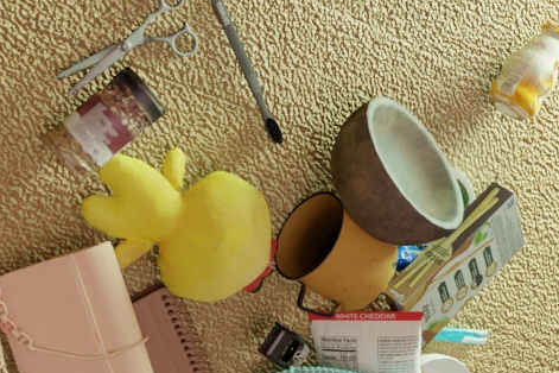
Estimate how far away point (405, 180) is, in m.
1.104
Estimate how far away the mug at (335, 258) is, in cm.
115.3
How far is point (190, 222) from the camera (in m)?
1.025
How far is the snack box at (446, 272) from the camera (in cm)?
125.5
